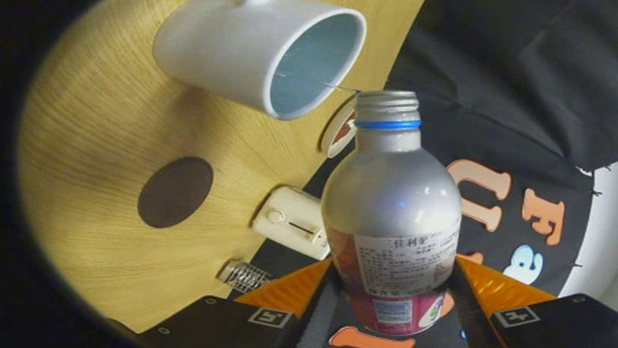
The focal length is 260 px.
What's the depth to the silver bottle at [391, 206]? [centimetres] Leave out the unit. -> 9.1
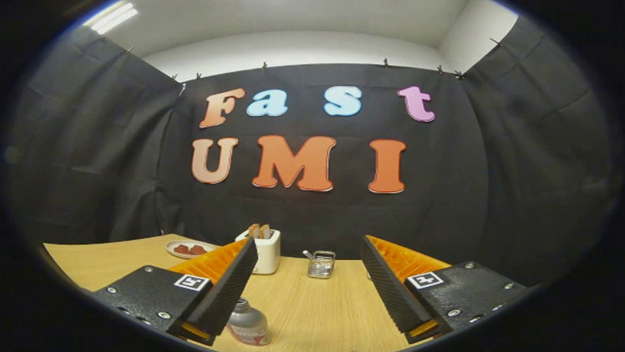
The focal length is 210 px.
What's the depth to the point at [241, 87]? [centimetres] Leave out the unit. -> 110.0
